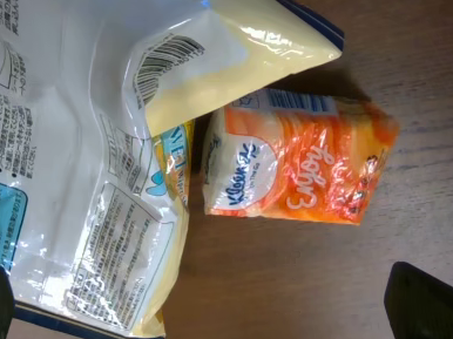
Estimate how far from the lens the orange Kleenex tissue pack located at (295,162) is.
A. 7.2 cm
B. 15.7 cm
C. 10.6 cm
B
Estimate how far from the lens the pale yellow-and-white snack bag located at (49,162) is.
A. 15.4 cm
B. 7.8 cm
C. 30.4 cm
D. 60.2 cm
A
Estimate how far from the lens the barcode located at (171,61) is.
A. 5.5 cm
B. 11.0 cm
B
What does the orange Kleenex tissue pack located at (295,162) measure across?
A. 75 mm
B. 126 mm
A
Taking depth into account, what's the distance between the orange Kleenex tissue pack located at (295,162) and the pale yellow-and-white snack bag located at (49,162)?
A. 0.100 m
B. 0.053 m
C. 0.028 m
A
